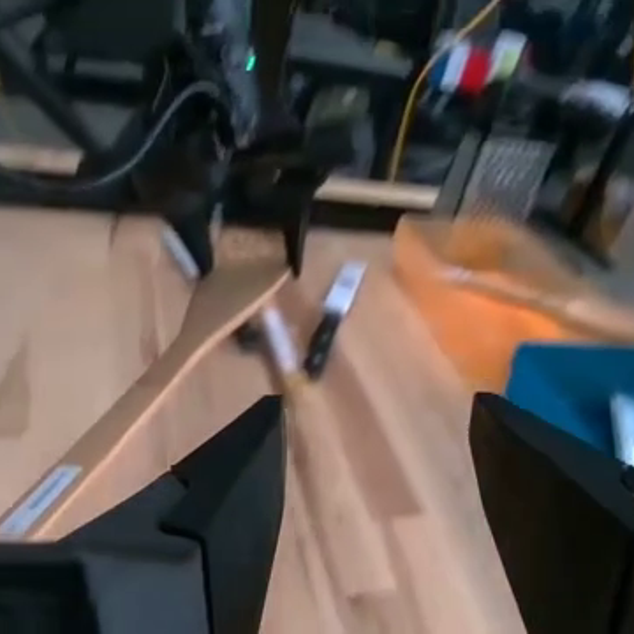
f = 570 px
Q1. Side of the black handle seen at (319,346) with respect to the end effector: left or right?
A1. Left.

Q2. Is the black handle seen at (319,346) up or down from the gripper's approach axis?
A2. Down.

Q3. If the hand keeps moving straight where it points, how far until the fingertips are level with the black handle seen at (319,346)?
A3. 15.6 inches.

